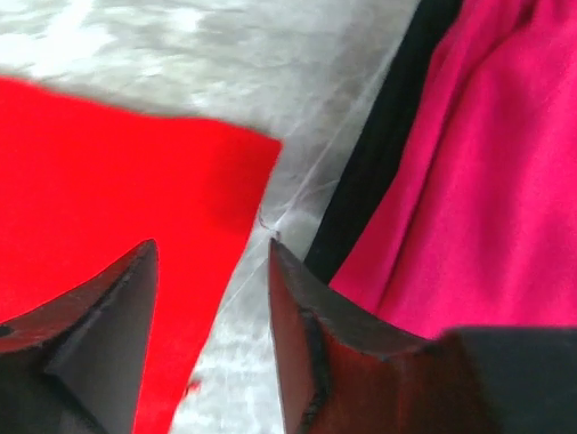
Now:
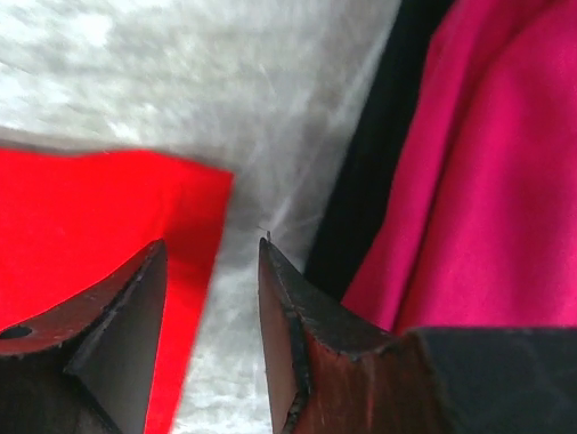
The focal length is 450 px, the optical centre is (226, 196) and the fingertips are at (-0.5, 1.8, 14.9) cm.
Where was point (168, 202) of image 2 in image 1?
[224, 163]
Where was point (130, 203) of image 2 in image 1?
[194, 161]
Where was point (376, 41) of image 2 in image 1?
[391, 49]
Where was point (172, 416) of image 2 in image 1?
[199, 351]
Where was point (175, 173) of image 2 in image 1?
[232, 138]
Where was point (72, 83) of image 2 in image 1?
[164, 59]
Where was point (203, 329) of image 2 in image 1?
[235, 273]
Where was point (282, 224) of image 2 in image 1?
[306, 186]
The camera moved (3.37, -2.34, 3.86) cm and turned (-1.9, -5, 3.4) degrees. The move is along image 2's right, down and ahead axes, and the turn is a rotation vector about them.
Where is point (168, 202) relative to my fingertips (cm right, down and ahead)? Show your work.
Match in image 1: (224, 163)
Lens distortion: small
Without the rotation = (224, 163) rotated by (1.9, 5, -3.4) degrees = (261, 147)
Parallax in x = 261 - 168 = 93 px
Pixels from centre = 261 - 226 = 35 px
Depth = (focal length * move right - pixels from centre * move ahead) / parallax = (450 * 3.37 - 35 * 3.86) / 93 = (1516.5 - 135.1) / 93 = 1381.4 / 93 = 14.9 cm
Right of the camera = (x - centre x) * depth / focal length = (168 - 226) * 14.9 / 450 = -1.9 cm
Down from the camera = (y - centre y) * depth / focal length = (202 - 196) * 14.9 / 450 = 0.2 cm
Offset = (right, down, depth) - fingertips = (-1.9, 0.2, 14.9) - (-0.5, 1.8, 14.9) = (-1.4, -1.6, 0.0) cm
Between the fingers? maybe
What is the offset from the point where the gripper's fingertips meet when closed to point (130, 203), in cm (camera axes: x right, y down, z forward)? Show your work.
Match in image 1: (194, 161)
Lens distortion: small
Without the rotation = (194, 161) rotated by (1.9, 5, -3.4) degrees = (231, 147)
Parallax in x = 231 - 130 = 101 px
Pixels from centre = 231 - 226 = 5 px
Depth = (focal length * move right - pixels from centre * move ahead) / parallax = (450 * 3.37 - 5 * 3.86) / 101 = (1516.5 - 19.3) / 101 = 1497.2 / 101 = 14.8 cm
Right of the camera = (x - centre x) * depth / focal length = (130 - 226) * 14.8 / 450 = -3.2 cm
Down from the camera = (y - centre y) * depth / focal length = (203 - 196) * 14.8 / 450 = 0.2 cm
Offset = (right, down, depth) - fingertips = (-3.2, 0.2, 14.8) - (-0.5, 1.8, 14.9) = (-2.7, -1.6, -0.1) cm
Between the fingers? maybe
